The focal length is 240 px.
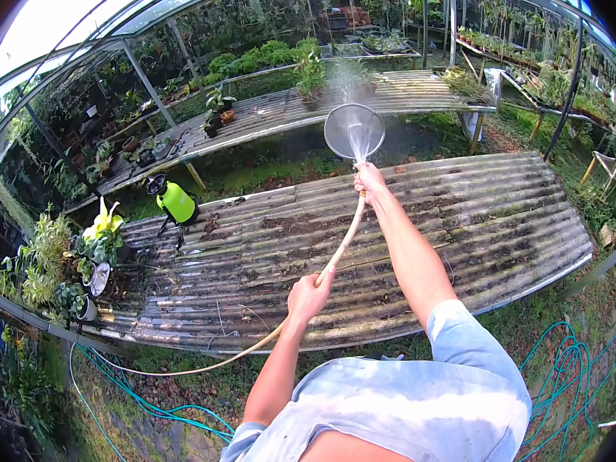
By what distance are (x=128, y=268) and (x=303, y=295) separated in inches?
59.26

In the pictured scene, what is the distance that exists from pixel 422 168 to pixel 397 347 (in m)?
1.116

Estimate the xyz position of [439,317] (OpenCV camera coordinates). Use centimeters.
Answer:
(19.3, 12.6, 29.3)

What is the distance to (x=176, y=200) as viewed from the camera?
123.6 cm

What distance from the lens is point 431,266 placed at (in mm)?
383

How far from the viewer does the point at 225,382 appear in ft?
4.182

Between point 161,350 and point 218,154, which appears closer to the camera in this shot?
point 161,350

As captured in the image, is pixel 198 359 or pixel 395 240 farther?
pixel 198 359

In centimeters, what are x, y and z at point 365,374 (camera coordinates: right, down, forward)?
(10.5, 26.0, 36.5)

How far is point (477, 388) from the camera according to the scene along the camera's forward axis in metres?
0.160

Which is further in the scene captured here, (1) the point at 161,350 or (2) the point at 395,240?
(1) the point at 161,350

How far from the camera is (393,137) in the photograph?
2.083 m

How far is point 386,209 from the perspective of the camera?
50.0 cm

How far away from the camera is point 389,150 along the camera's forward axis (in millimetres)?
2045

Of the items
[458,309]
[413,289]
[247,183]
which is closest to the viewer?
[458,309]

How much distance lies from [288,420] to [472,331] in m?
0.274

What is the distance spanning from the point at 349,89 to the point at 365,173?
1.502 metres

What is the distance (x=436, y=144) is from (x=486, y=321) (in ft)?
5.743

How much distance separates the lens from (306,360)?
1.331 m

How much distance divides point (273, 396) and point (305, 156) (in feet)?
7.058

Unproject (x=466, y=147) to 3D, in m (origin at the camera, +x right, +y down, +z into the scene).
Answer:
(1.669, -0.893, 1.985)

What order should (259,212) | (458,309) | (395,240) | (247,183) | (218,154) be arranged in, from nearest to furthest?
(458,309) < (395,240) < (259,212) < (247,183) < (218,154)

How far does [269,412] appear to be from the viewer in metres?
0.341
